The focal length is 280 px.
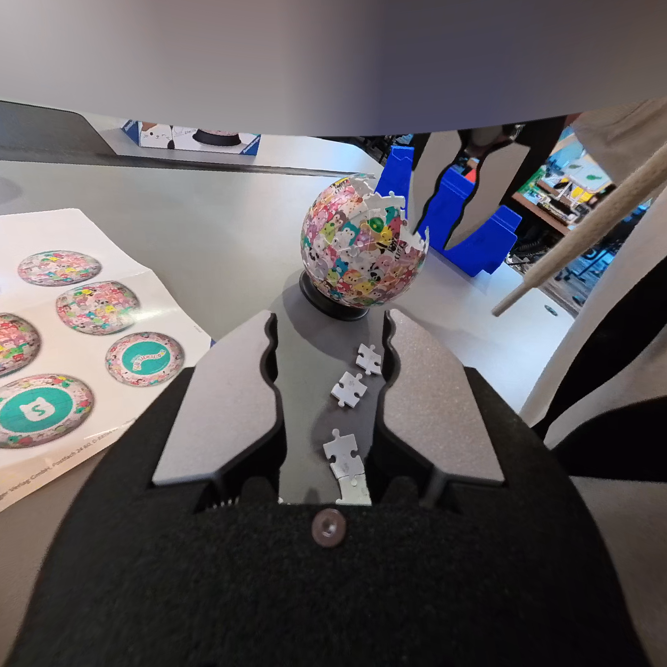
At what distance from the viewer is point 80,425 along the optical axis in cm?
15.5

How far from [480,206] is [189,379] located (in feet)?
0.818

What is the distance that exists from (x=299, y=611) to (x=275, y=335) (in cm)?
9.3

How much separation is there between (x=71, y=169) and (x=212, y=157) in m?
0.189

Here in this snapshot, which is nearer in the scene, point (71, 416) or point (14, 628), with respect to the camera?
point (14, 628)

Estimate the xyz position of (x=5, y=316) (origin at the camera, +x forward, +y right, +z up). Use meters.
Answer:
(0.172, -0.201, 0.011)

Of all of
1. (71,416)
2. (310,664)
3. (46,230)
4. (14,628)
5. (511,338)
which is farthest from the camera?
(511,338)

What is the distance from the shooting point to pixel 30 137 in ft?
0.932

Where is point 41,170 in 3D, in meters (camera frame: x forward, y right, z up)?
(0.264, -0.275, 0.154)

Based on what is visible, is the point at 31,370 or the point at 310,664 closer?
the point at 310,664

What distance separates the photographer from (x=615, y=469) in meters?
0.154

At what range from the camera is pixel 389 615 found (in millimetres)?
40

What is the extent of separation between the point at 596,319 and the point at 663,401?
3.31 inches

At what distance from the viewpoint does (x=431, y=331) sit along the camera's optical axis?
370 millimetres

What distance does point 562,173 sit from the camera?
2.334 m

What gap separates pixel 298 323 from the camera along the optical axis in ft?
0.912

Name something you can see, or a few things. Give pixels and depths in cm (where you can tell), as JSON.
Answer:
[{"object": "colourful puzzle ball", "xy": [364, 249], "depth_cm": 23.0}, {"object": "printed instruction sheet", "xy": [90, 343], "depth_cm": 18.5}, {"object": "grey table", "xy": [216, 234], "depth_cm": 31.0}, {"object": "puzzle box", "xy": [191, 140], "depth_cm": 39.5}, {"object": "black ring stand", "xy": [332, 306]}, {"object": "blue holder", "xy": [485, 245], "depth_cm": 51.0}]

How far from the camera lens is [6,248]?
0.203m
